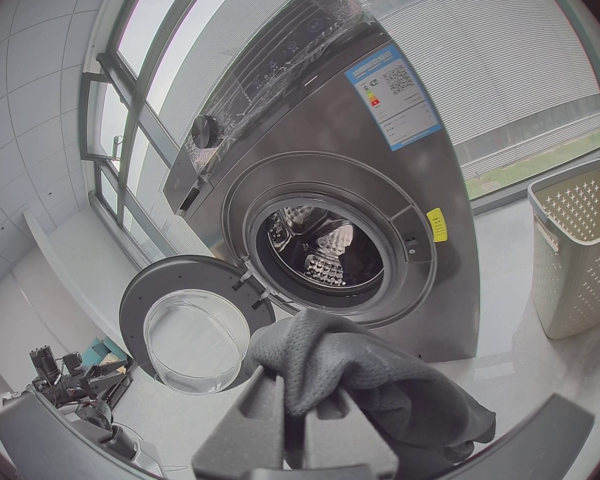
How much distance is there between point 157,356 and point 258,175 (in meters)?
0.53

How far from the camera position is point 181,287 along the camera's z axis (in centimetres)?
41.1

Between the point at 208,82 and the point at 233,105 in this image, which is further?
the point at 208,82

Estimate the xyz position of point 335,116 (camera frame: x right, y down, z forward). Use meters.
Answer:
(0.046, -0.153, 0.210)

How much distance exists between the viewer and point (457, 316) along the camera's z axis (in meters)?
0.31

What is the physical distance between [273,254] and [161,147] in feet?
4.77

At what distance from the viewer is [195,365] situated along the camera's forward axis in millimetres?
424

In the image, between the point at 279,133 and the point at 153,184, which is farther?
the point at 153,184

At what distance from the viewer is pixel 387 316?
1.296ft

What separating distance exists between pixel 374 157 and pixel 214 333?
20.01 inches

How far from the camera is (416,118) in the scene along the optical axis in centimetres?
17.5

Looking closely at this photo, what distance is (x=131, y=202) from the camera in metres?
2.07

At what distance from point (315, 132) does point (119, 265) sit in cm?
412.2

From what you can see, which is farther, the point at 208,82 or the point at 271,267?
the point at 208,82

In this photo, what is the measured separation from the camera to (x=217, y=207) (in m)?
0.40

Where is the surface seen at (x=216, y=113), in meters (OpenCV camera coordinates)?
(-0.133, -0.209, 0.256)

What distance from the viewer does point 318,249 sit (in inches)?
29.49
